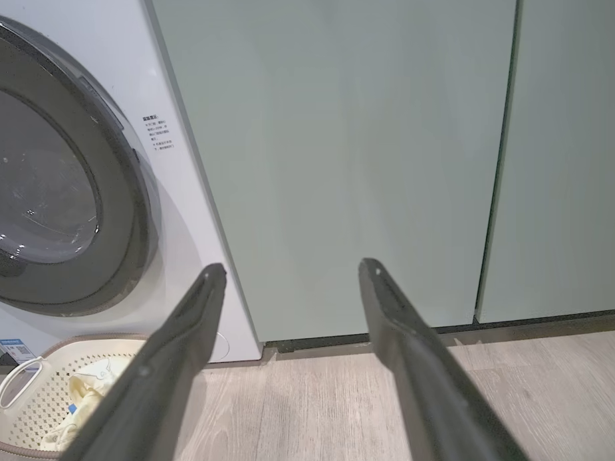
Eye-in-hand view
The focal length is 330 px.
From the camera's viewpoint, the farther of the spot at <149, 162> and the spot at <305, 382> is the spot at <305, 382>.
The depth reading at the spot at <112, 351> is 64.7 centimetres.
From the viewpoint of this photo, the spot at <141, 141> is 44.4 centimetres away.
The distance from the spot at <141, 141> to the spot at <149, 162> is 3.0 centimetres.
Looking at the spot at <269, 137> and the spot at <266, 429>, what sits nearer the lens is the spot at <269, 137>.
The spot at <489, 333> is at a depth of 70.3 centimetres.
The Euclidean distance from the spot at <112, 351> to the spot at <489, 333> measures 79.5 centimetres.
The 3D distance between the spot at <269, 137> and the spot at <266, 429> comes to 51.0 centimetres.
